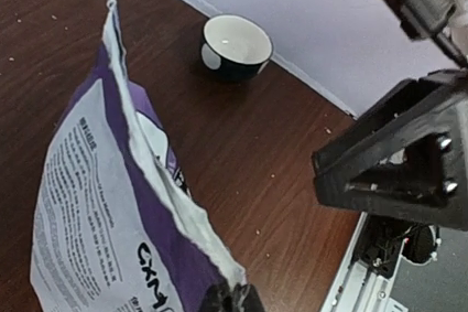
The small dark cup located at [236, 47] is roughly 0.114 m across.
